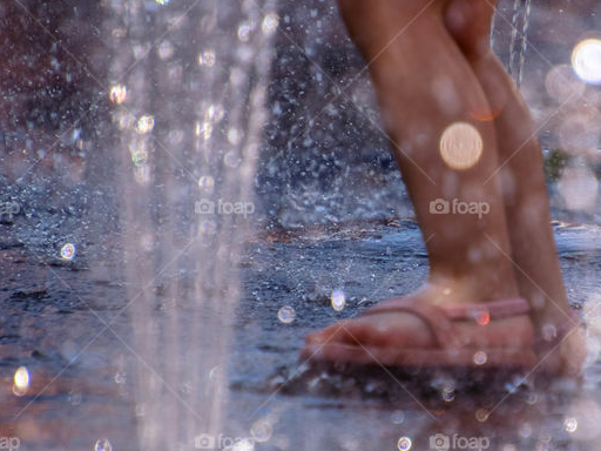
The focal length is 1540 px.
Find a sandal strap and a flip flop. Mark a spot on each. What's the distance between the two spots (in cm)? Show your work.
Sandal strap: at (452, 314), depth ≈ 92.6 cm
Flip flop: at (438, 342), depth ≈ 91.6 cm
Gap in the image plane ≈ 1.8 cm
Depth gap = 92.6 - 91.6 = 1.0 cm
Distance = sqrt(gap in the image plane^2 + depth gap^2) = sqrt(1.8^2 + 1.0^2) = 2.1 cm
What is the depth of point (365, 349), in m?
0.913
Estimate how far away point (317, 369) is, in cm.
91.4
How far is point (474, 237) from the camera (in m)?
0.938
